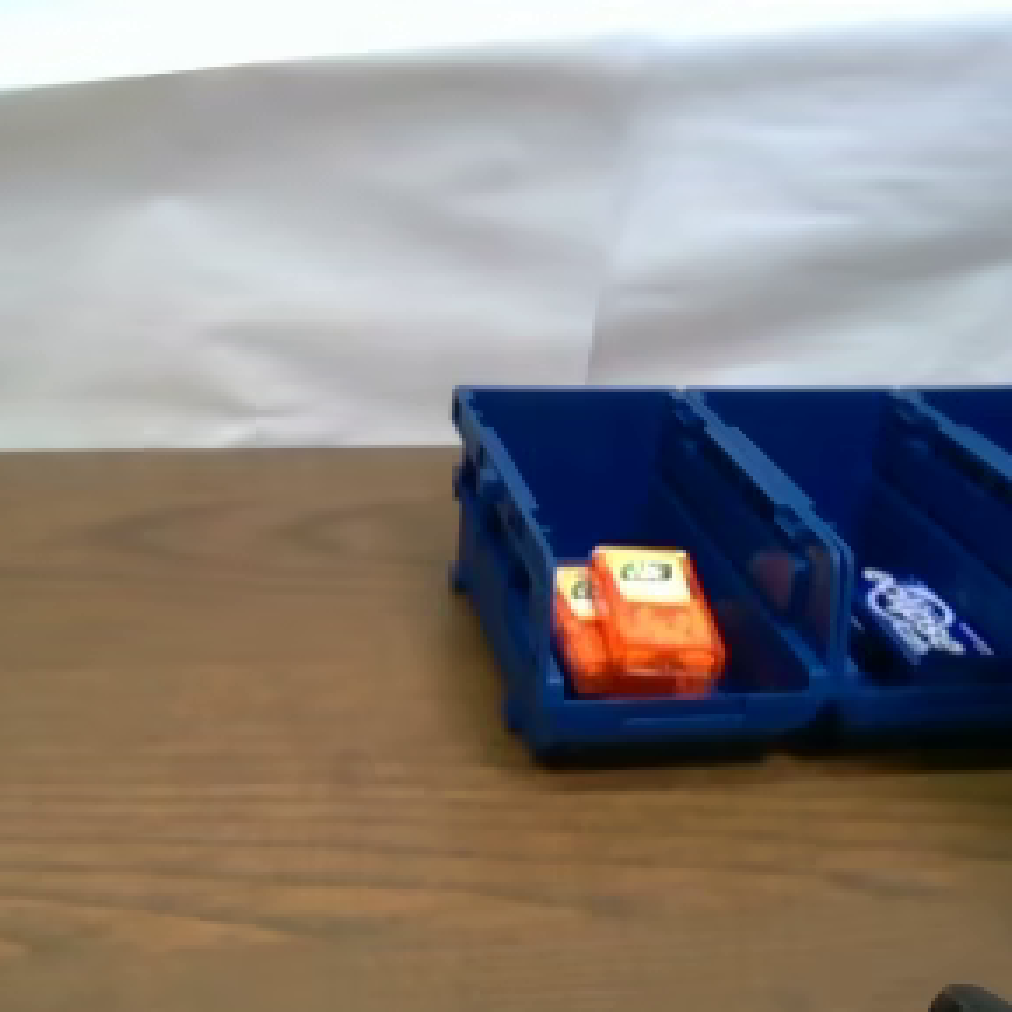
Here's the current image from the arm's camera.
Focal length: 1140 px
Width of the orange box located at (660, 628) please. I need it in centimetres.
3.8 cm.
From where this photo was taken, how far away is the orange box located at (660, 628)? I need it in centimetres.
38.6 cm.
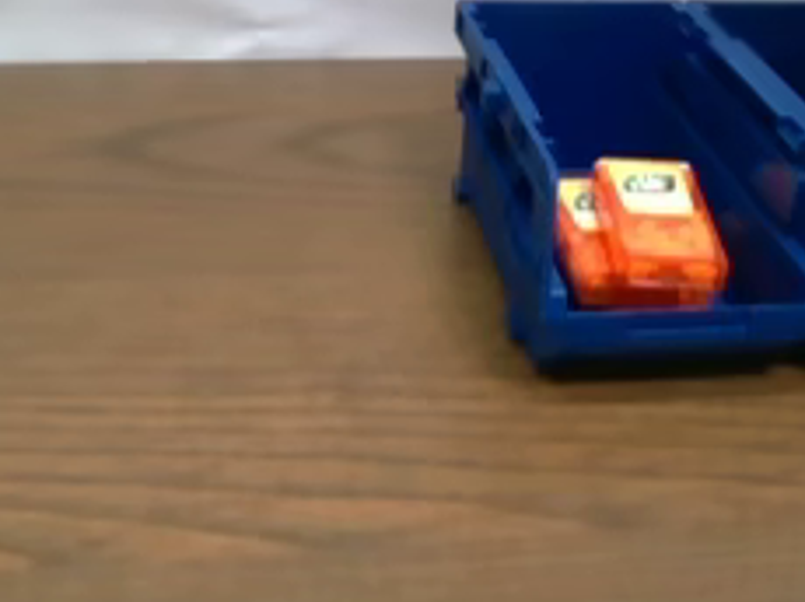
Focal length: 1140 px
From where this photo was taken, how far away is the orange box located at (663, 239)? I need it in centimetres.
38.6 cm.
